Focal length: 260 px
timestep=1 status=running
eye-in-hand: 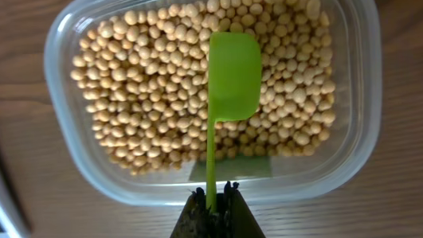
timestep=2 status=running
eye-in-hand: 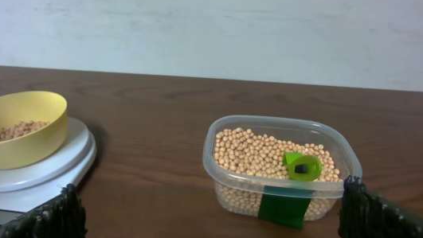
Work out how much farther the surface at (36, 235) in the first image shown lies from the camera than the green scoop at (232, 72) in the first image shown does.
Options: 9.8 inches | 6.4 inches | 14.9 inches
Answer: 6.4 inches
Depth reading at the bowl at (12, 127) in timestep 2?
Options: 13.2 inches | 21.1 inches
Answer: 13.2 inches
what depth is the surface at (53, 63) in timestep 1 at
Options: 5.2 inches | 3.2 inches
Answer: 5.2 inches
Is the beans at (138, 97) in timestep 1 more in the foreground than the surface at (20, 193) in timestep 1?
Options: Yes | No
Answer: Yes
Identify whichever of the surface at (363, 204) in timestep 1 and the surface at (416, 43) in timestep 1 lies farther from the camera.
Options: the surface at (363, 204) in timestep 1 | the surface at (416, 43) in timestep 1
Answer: the surface at (363, 204) in timestep 1
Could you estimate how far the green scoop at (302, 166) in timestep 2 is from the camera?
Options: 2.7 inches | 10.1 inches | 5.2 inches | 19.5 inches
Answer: 10.1 inches
